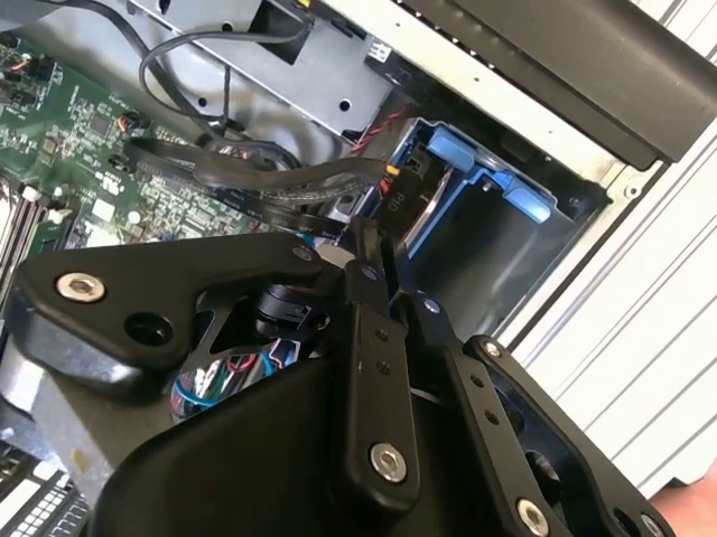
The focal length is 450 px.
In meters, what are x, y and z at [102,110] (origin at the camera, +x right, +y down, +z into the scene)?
(-0.167, -0.103, 0.288)

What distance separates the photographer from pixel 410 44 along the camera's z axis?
13.0 cm

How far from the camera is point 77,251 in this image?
0.08 m

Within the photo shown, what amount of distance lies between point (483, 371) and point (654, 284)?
0.28m

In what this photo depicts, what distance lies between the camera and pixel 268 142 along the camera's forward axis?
0.934 ft

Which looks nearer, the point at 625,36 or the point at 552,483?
the point at 552,483

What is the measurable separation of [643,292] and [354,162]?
0.27 m

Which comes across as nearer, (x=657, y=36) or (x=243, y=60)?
(x=657, y=36)

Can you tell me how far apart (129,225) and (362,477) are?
11.90 inches

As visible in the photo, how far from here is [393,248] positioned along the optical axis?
153mm

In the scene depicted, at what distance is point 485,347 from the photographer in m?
0.12

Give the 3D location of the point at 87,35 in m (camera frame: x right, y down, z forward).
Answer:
(-0.175, -0.150, 0.285)

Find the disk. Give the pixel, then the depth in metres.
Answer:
(417, 214), 0.167 metres

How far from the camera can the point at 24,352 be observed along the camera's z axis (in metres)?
0.07

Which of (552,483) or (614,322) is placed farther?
(614,322)

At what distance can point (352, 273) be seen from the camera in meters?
0.12

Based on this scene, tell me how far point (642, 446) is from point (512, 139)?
341 mm

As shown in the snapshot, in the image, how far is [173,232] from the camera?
1.020 ft
